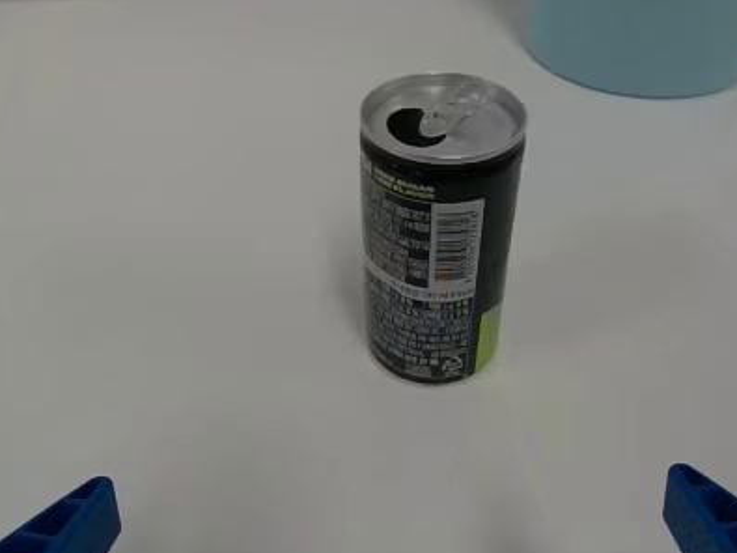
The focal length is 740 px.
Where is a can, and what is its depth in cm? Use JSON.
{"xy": [439, 180], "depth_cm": 21.5}
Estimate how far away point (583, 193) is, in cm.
37.1
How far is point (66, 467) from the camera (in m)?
0.251
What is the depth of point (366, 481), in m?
0.247
